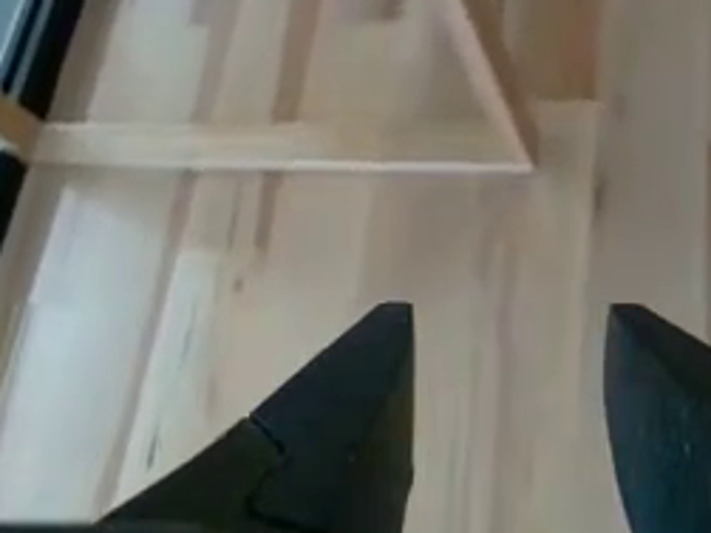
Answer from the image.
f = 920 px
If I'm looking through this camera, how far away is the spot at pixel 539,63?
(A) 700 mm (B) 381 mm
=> (B) 381 mm
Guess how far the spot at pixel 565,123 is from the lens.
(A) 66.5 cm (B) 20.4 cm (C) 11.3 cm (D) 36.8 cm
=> (D) 36.8 cm
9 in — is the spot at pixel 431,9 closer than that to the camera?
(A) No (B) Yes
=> (A) No
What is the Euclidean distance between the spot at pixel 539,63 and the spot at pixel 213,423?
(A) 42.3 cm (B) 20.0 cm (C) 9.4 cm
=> (B) 20.0 cm
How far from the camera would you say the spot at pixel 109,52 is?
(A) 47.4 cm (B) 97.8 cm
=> (A) 47.4 cm
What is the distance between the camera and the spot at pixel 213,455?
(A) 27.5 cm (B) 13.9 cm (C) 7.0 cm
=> (C) 7.0 cm
